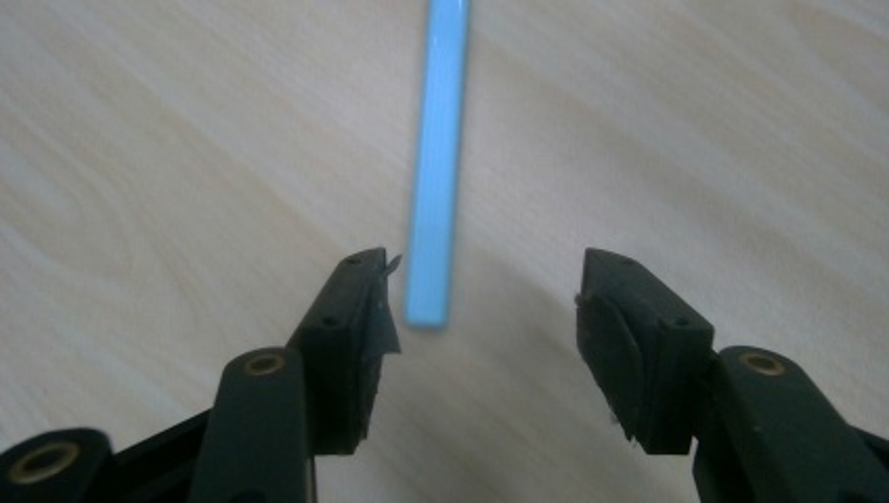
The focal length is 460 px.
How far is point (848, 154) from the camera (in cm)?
13.1
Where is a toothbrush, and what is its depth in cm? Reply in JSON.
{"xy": [435, 158], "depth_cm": 13.3}
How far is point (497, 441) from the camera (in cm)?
12.5
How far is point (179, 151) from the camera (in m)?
0.145
